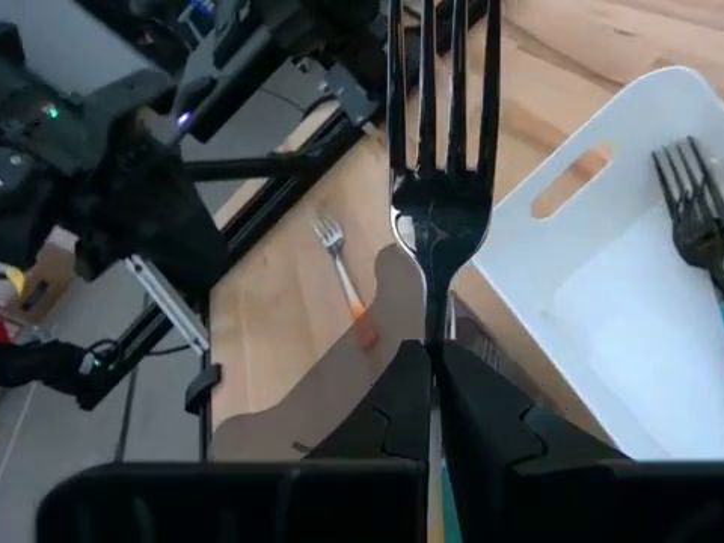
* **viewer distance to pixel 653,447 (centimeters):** 22.4
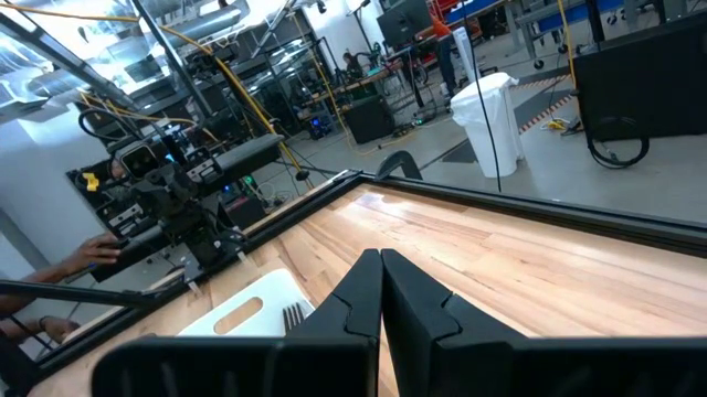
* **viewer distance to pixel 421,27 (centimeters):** 372.0
